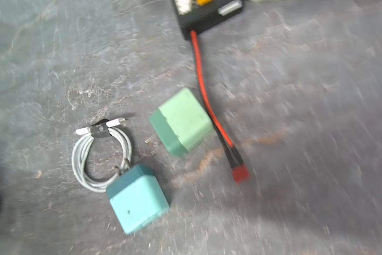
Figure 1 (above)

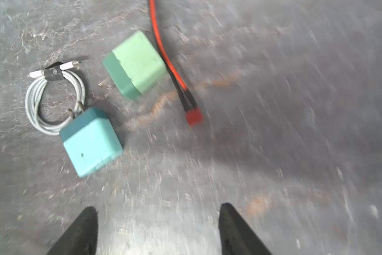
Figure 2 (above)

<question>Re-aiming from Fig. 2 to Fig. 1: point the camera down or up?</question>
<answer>up</answer>
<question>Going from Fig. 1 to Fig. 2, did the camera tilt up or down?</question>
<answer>down</answer>
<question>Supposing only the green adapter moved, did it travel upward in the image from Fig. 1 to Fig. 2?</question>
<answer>yes</answer>
